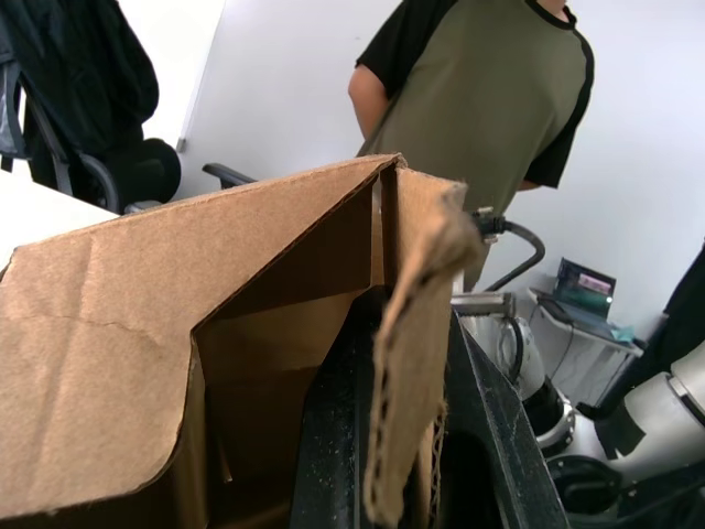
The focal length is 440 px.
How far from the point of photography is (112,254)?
0.235ft

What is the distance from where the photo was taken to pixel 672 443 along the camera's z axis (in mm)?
314

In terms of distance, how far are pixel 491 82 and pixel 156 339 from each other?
0.941 m

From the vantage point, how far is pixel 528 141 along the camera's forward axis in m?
0.899

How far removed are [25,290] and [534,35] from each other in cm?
101.1

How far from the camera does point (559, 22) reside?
0.870 metres

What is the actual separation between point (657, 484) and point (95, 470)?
15.79 inches

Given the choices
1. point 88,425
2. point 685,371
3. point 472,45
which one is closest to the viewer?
point 88,425

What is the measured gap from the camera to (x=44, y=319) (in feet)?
0.218

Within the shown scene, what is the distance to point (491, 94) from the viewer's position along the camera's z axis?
2.859 feet

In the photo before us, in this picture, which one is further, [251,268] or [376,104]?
[376,104]

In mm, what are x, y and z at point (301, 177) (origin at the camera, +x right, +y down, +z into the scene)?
(-8, -14, 72)

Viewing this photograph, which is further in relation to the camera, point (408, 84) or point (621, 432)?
point (408, 84)

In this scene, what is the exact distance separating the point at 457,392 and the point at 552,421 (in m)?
0.333

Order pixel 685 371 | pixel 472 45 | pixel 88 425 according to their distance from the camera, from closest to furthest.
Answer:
pixel 88 425, pixel 685 371, pixel 472 45

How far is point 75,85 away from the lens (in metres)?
0.907

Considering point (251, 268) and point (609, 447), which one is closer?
point (251, 268)

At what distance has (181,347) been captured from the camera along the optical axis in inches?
2.42

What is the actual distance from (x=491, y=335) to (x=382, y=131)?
0.681 meters

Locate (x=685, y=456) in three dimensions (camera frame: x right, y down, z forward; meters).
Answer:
(0.244, 0.142, 0.312)

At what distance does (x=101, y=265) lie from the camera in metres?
0.071

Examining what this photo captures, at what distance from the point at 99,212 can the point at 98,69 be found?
1.887ft

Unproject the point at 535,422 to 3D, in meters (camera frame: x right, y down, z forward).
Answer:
(0.147, 0.128, 0.343)
